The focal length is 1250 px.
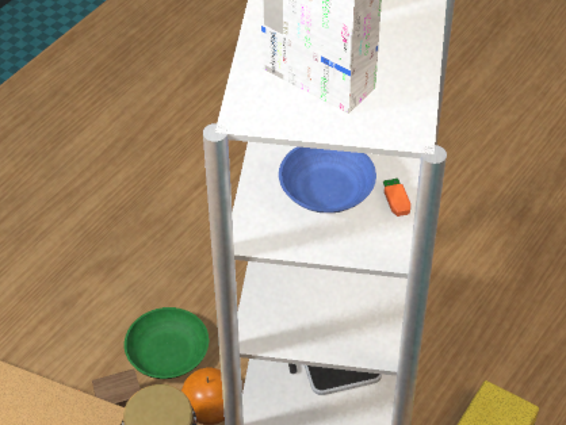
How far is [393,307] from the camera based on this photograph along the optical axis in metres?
1.20

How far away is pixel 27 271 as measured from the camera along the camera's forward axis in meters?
1.61

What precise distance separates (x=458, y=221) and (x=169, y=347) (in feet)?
1.39

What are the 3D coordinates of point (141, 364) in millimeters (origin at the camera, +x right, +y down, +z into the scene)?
(-170, 183, 1511)

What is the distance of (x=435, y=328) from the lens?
1.55 metres

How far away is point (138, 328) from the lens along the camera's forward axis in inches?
60.48

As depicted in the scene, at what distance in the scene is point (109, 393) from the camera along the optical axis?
1.44 m

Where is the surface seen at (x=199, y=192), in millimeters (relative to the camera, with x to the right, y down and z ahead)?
(-114, -27, 1699)

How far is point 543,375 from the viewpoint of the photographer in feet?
4.95

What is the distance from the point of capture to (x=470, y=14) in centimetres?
193.5

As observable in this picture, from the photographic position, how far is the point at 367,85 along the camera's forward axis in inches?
37.72

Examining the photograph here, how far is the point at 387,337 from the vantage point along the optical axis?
1.18 m

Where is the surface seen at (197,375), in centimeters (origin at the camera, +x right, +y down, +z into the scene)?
(-9.9, 18.7, 144.3)
